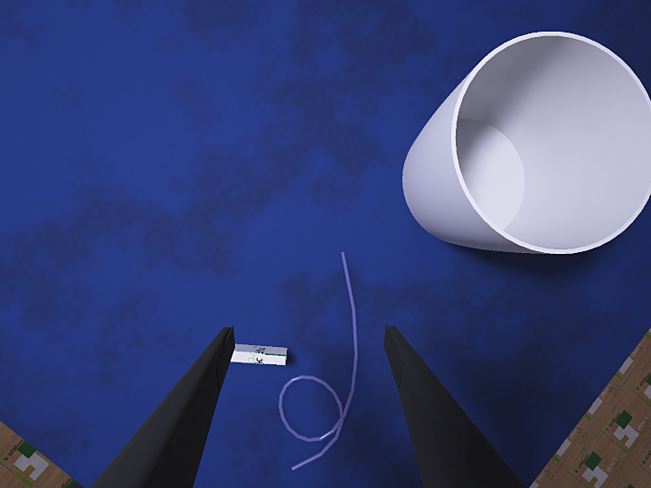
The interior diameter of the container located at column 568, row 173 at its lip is 12.0 cm.
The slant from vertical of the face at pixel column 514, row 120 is 6 deg.
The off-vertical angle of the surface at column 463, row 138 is 90 deg.
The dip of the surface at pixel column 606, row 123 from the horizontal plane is 89 deg.
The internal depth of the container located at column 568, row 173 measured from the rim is 10.0 cm.
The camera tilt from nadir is 5 deg.
